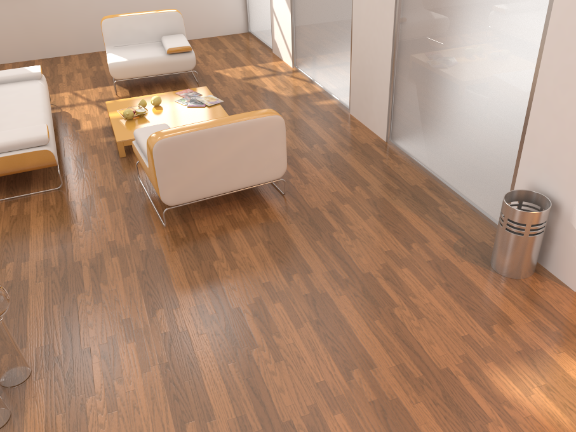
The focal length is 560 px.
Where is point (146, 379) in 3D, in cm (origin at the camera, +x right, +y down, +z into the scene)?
(-68, 78, 268)

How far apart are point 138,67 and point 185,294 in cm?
353

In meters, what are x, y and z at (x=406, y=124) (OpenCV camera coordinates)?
(0.94, -0.72, 4.49)

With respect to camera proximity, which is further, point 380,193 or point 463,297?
point 380,193

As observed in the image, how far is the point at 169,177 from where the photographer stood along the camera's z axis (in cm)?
360

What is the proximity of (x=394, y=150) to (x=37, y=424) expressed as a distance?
3.31 metres

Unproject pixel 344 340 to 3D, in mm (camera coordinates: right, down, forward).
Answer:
(287, 631, 2860)

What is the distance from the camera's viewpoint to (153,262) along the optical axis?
347 cm

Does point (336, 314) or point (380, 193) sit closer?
point (336, 314)

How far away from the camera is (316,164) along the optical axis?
4.51m

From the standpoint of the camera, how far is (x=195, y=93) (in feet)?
18.2

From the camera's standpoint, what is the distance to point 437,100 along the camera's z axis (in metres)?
4.00

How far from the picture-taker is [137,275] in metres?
3.37

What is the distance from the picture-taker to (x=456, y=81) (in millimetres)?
3747

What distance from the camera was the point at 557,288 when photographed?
3.15 meters

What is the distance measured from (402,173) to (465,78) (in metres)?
0.93

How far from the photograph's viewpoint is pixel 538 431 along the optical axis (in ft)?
7.78

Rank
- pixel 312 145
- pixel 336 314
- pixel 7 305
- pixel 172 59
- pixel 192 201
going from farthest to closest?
pixel 172 59, pixel 312 145, pixel 192 201, pixel 336 314, pixel 7 305

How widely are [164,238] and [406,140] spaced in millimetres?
2095

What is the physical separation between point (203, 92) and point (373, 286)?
316 cm

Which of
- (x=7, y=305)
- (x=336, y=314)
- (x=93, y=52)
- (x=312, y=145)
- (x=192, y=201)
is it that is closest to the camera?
(x=7, y=305)

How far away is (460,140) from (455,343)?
1589mm

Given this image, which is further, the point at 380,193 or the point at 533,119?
the point at 380,193
